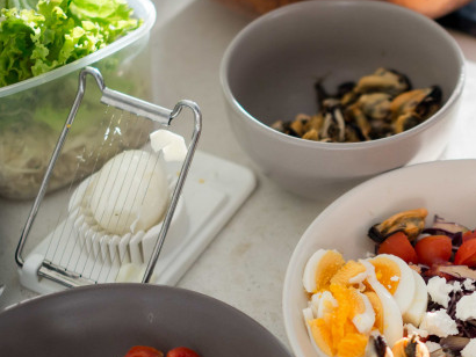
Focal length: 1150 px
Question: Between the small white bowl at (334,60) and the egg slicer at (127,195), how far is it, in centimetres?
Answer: approx. 18.1 cm

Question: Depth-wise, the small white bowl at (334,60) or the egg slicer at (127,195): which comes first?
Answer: the egg slicer

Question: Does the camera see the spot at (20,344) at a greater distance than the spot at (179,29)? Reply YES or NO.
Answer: NO

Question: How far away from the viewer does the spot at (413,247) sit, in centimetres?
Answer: approx. 58.4 cm

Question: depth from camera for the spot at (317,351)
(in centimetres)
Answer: approx. 52.8 cm

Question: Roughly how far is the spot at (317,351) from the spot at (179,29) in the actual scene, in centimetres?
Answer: approx. 32.3 cm

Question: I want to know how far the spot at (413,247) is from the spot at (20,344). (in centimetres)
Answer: approx. 20.0 cm

